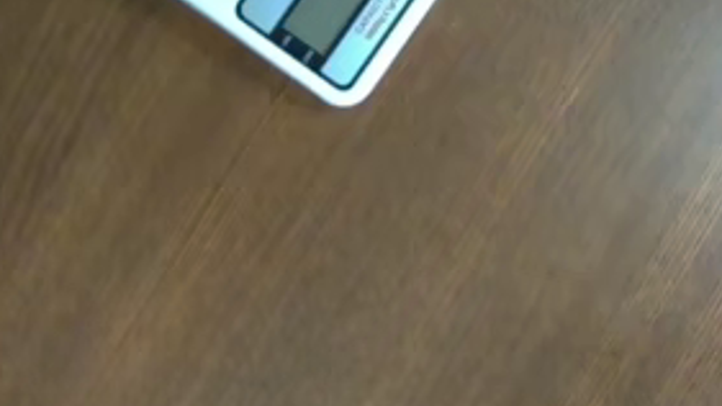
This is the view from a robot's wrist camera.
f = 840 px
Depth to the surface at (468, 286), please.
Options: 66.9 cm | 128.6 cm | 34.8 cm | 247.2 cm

34.8 cm

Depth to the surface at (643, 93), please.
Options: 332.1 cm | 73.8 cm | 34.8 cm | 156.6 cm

34.8 cm

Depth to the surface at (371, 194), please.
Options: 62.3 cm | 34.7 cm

34.7 cm

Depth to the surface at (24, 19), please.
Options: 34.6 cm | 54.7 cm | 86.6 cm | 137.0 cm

34.6 cm

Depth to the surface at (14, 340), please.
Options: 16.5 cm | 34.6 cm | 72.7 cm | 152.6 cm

34.6 cm

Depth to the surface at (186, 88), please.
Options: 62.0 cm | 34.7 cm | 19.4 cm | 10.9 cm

34.7 cm

